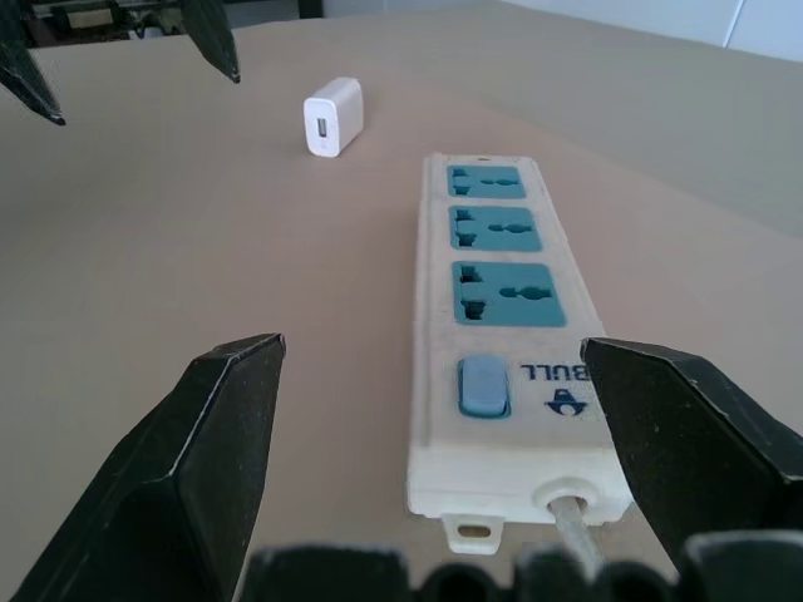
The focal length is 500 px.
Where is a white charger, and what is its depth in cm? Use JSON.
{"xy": [334, 119], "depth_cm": 33.2}
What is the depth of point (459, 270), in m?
0.17
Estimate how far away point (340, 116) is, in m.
0.34
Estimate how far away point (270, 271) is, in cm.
24.3
